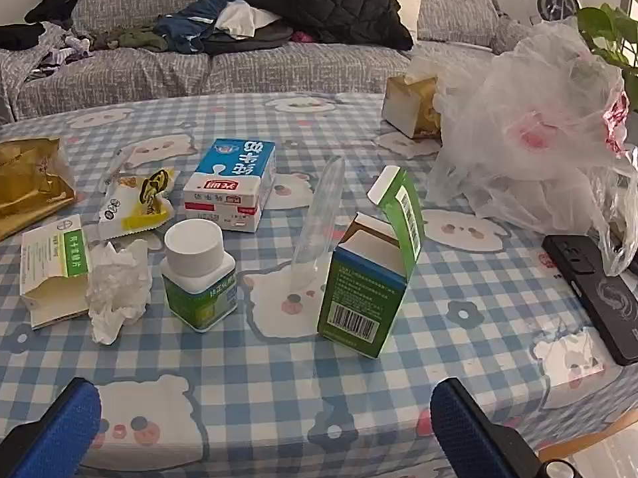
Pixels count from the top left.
If the big plastic bag @ <533, 130> had to be moved to sit on the centre marker, should it go right or left? Format: JSON
Answer: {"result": "left"}
For the shortest reach from an image edge to the big plastic bag @ <533, 130>, should the arm enter from the right or left edge? Format: JSON
Answer: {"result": "right"}
